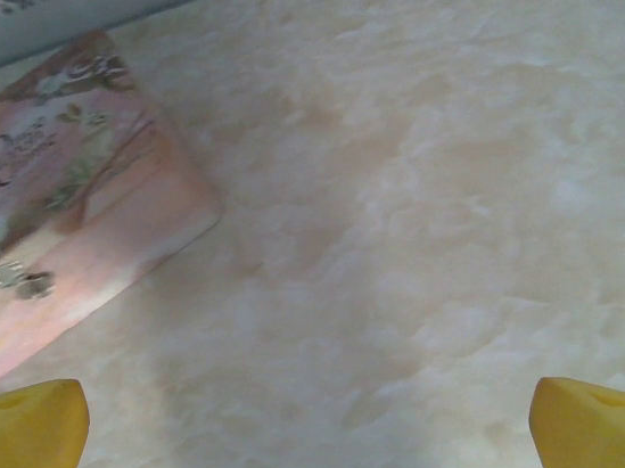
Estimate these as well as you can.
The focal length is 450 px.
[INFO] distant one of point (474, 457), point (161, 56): point (161, 56)
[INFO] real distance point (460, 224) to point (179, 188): 18 cm
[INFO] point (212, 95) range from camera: 40 cm
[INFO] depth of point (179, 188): 29 cm
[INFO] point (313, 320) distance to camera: 27 cm
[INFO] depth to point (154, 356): 29 cm
